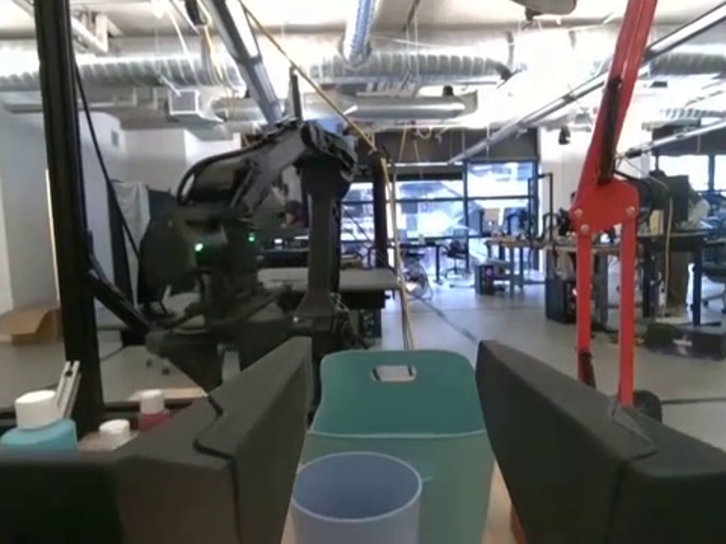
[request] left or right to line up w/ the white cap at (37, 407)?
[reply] left
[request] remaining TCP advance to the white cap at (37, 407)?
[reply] 219 mm
